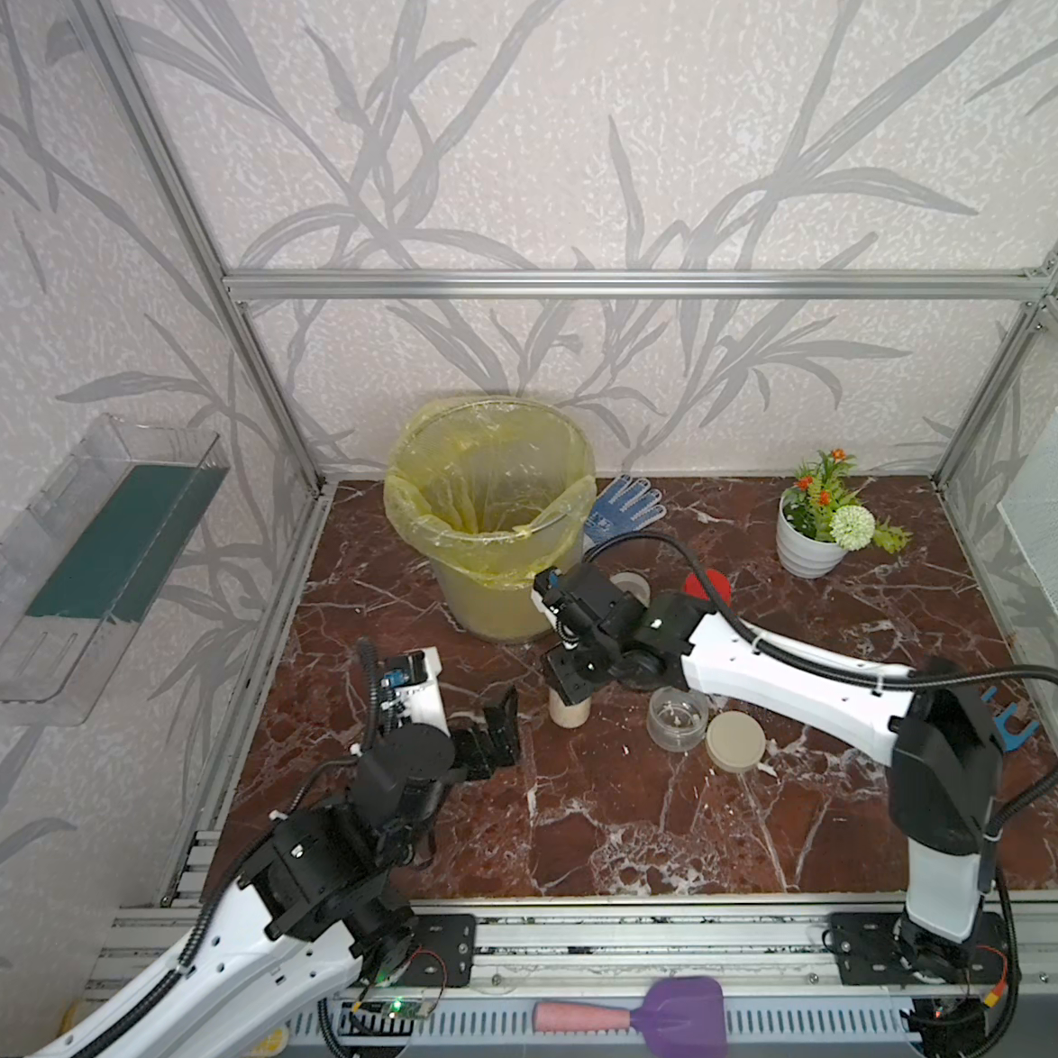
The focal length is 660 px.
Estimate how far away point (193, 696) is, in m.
0.925
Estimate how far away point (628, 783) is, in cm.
87.7
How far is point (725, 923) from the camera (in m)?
0.783
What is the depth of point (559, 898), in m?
0.798
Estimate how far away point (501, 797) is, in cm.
86.9
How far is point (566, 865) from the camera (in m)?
0.816
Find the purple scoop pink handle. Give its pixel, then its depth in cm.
(674, 1013), 70.5 cm
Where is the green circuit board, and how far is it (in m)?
(401, 1007), 0.719 m
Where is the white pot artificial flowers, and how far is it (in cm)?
(817, 516), 98.6 cm
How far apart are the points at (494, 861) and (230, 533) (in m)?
0.631
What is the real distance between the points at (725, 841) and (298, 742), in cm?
58.8
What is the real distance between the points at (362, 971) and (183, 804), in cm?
43.1
